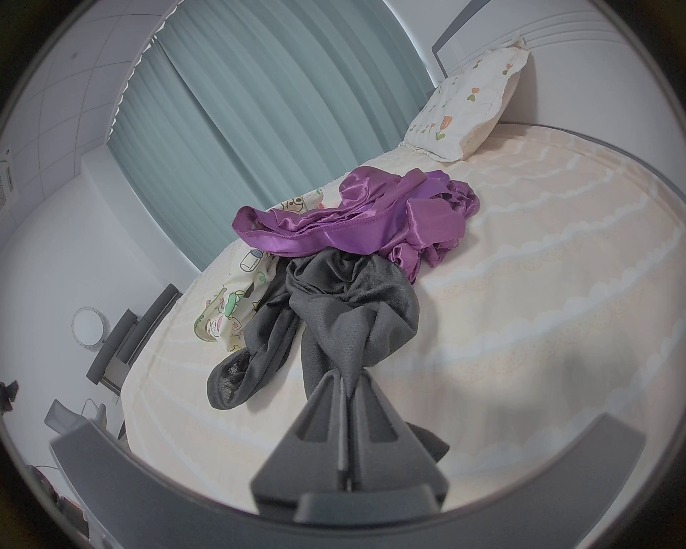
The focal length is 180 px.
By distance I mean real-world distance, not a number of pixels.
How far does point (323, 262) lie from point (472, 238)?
0.565 feet

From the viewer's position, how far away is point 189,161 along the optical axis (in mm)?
1329

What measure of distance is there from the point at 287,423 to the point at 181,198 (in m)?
2.559

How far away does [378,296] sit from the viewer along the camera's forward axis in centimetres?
14.9

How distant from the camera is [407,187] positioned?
0.640ft

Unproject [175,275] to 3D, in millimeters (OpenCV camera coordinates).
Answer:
(-2333, 13, 2045)

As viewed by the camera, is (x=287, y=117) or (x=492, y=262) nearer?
(x=492, y=262)

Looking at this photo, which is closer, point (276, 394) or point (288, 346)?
point (276, 394)

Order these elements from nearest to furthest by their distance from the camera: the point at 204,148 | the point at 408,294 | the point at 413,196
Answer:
the point at 408,294 → the point at 413,196 → the point at 204,148

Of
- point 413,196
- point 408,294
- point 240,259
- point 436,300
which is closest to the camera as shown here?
point 408,294

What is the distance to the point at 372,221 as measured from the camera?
18.0cm

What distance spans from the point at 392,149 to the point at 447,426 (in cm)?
151.1

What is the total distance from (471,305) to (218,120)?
6.474ft

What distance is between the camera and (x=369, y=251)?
0.188 meters

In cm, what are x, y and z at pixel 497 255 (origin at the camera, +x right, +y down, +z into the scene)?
(15.5, -2.0, 15.2)

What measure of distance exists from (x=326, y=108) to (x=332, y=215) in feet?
4.392

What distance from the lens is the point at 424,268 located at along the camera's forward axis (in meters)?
0.195

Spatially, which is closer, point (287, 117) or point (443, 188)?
point (443, 188)

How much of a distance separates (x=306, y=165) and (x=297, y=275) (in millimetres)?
1423

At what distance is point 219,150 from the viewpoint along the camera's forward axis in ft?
4.126

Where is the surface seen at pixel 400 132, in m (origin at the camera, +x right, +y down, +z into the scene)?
(0.418, -1.022, 1.101)

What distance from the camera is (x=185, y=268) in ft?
7.191

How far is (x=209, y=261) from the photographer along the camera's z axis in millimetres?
2268
